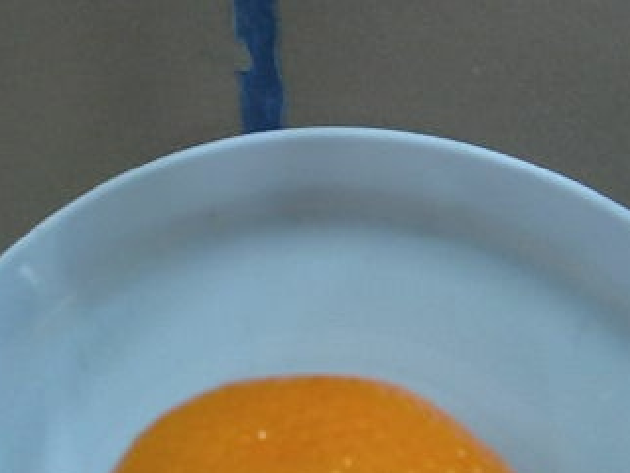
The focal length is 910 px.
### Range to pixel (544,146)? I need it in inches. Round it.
7 inches

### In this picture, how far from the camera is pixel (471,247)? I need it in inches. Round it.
7 inches

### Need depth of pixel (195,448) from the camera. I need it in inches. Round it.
6 inches

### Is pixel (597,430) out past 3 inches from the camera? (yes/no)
yes

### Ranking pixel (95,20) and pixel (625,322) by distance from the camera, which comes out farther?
pixel (95,20)

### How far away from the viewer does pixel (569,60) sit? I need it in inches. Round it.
7 inches

